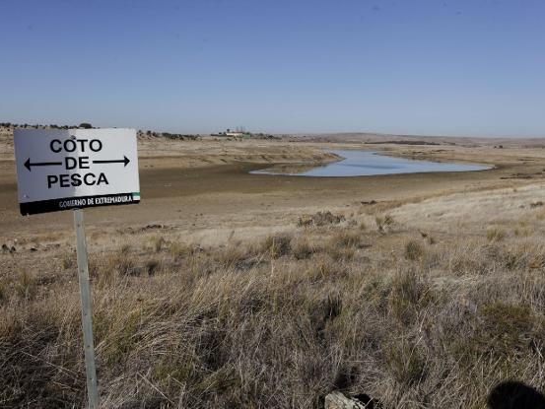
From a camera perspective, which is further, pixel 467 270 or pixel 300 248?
pixel 300 248

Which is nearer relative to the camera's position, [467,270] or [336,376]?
[336,376]

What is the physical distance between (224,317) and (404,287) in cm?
221

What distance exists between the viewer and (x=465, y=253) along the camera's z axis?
7318mm

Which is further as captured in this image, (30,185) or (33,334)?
(33,334)

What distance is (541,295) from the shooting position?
490 centimetres

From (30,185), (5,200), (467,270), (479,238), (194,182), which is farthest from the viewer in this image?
(194,182)

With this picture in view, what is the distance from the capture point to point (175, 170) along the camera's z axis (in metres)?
44.1

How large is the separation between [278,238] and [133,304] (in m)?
6.65

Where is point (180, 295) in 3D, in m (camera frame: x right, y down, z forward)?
(-0.95, 0.94, 4.71)

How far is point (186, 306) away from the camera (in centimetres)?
452

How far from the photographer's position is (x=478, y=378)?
3.31 metres

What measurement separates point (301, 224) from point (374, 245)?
5.63 m

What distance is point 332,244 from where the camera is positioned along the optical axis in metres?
9.76

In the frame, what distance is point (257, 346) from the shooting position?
12.5 ft

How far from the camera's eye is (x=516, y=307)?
4254 mm

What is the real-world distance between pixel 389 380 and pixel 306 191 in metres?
30.3

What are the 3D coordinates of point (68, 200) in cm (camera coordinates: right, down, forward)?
(-128, -2, 286)

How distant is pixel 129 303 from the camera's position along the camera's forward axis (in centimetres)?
440

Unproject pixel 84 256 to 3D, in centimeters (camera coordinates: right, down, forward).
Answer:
(-122, 34, 294)

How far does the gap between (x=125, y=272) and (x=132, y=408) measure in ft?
15.5

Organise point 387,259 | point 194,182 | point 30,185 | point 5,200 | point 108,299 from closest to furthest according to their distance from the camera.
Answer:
point 30,185
point 108,299
point 387,259
point 5,200
point 194,182

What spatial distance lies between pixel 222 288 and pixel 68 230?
15.8m
